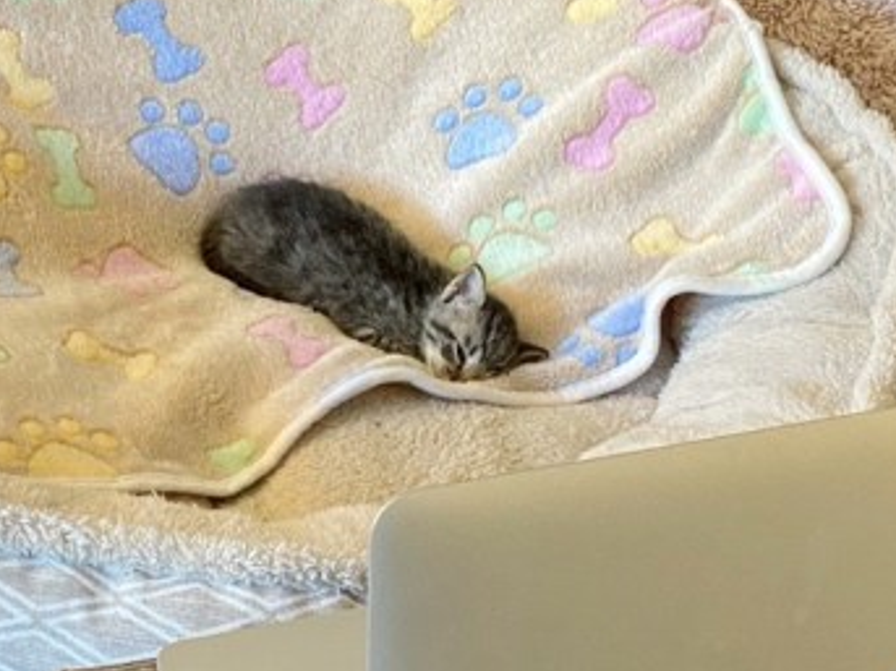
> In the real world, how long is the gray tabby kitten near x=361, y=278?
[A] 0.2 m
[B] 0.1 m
A
